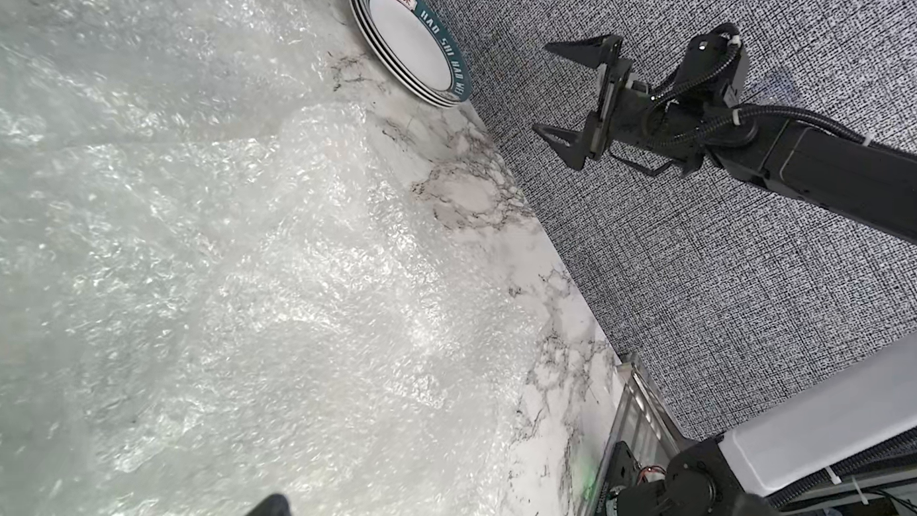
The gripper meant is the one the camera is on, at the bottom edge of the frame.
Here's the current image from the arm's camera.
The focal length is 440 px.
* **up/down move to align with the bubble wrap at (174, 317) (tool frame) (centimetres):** 5 down
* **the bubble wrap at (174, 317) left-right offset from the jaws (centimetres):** 18 to the left
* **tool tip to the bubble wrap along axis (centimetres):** 14
